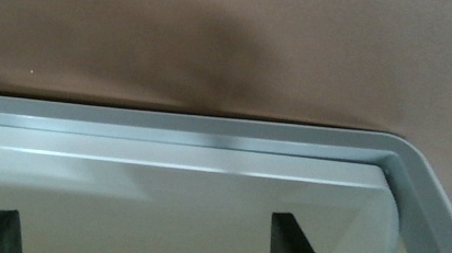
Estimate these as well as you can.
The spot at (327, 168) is 1.9 centimeters above the table.
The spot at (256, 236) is 2.6 centimeters above the table.
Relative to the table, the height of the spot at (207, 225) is 2.6 centimeters.
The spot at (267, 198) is 2.6 centimeters above the table.
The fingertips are 5.4 centimeters off the table.
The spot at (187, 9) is 0.0 centimeters above the table.
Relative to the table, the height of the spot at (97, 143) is 2.2 centimeters.
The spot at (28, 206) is 2.7 centimeters above the table.
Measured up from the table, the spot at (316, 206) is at 2.6 centimeters.
